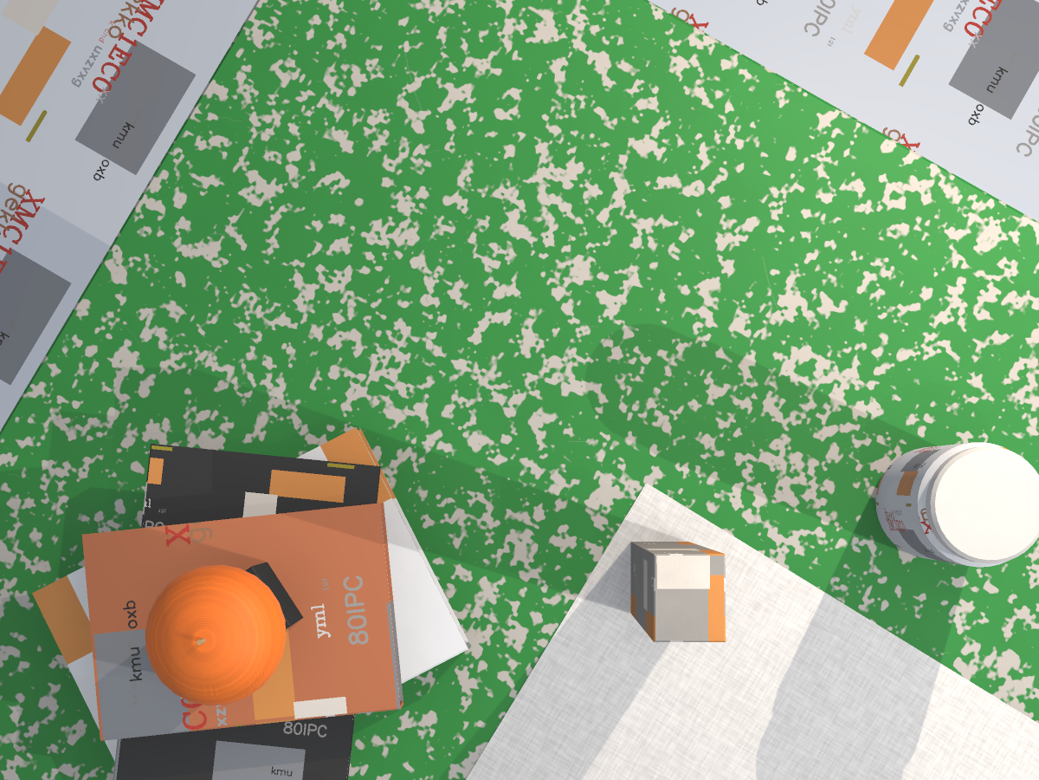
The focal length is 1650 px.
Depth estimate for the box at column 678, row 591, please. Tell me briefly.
Its depth is about 32.6 inches.
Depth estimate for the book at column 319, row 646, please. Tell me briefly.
Its depth is about 37.5 inches.
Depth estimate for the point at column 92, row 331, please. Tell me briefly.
Its depth is about 40.6 inches.
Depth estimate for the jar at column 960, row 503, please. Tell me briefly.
Its depth is about 34.9 inches.
